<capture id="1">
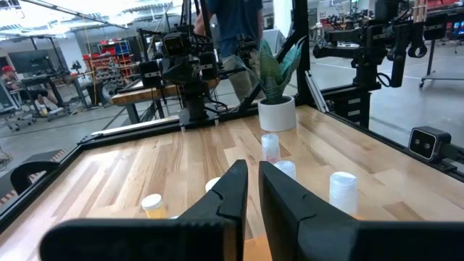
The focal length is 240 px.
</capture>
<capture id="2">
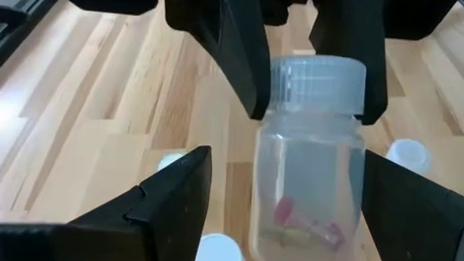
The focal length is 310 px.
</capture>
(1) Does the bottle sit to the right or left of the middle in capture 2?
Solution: right
